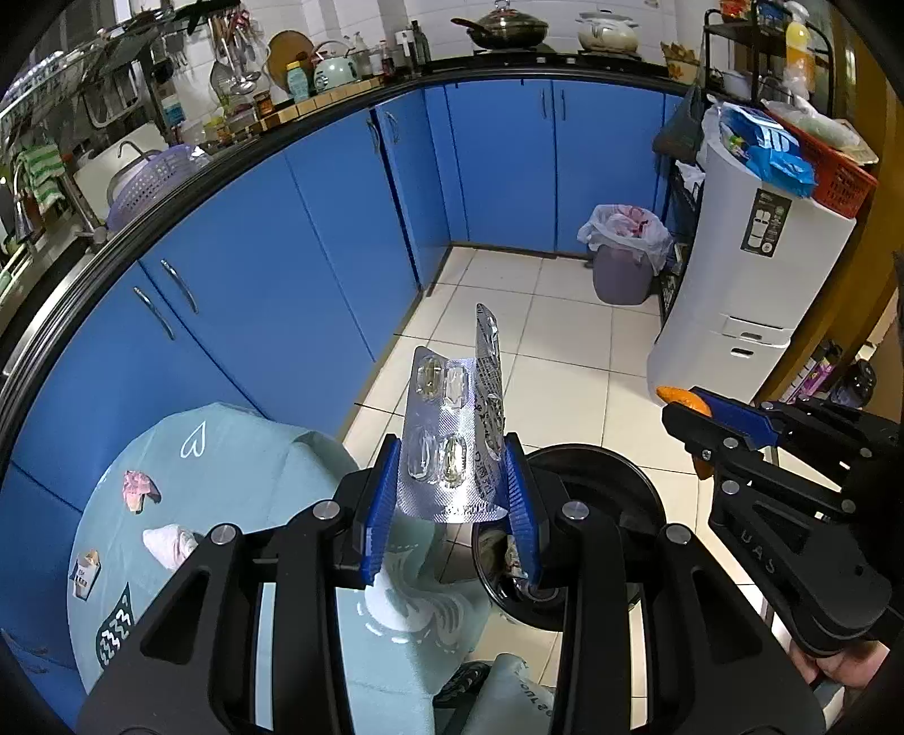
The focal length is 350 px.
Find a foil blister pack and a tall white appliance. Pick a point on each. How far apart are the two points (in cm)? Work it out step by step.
Foil blister pack: pixel (450, 468), depth ~ 11.9 cm
Tall white appliance: pixel (729, 333), depth ~ 61.0 cm
Gap in the image plane ~ 64.9 cm
Depth gap = 61.0 - 11.9 = 49.1 cm
Distance = sqrt(gap in the image plane**2 + depth gap**2) = sqrt(64.9**2 + 49.1**2) = 81.4 cm
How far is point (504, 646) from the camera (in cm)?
57.5
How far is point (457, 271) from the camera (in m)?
1.416
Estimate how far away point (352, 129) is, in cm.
72.8
